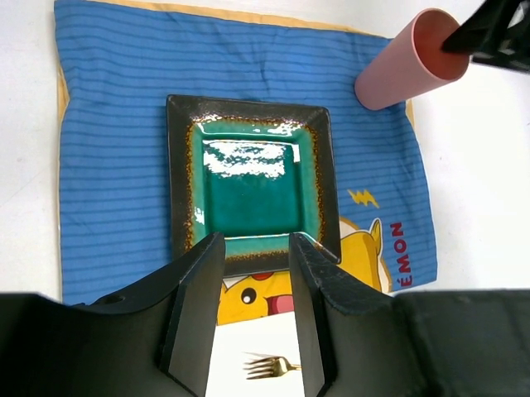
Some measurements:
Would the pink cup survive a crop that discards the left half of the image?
yes
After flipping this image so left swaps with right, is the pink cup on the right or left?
left
